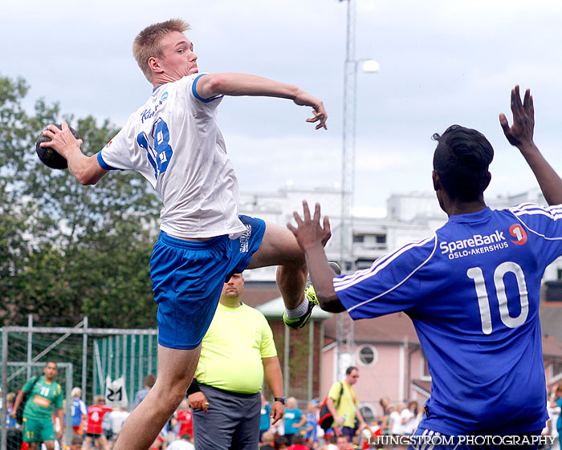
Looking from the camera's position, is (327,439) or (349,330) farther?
(349,330)

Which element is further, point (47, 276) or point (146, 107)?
point (47, 276)

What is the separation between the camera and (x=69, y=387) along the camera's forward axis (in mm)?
15305

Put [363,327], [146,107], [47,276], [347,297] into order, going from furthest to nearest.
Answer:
[363,327], [47,276], [146,107], [347,297]

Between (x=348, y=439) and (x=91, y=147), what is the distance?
26718 mm

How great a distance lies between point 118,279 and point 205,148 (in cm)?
3177

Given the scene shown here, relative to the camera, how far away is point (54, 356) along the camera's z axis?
25219 mm

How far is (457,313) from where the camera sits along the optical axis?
3088 millimetres

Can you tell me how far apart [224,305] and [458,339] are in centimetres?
360

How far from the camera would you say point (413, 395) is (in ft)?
131

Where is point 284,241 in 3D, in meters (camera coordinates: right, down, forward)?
(0.02, 0.09, 4.48)

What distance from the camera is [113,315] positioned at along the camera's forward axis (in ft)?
117

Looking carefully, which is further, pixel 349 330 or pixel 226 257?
pixel 349 330

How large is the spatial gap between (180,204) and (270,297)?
36794 mm

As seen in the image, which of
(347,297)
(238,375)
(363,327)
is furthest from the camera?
(363,327)

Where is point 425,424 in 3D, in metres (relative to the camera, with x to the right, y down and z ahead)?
(0.58, 0.80, 3.18)

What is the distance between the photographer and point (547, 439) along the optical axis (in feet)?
10.6

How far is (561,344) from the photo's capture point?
39.9 metres

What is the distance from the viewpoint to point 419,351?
136 feet

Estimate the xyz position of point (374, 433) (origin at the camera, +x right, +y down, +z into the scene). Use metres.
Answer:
(1.35, 3.01, 11.38)

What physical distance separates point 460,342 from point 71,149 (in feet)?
8.39

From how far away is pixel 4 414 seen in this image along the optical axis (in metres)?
12.2

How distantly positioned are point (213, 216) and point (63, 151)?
1045 millimetres
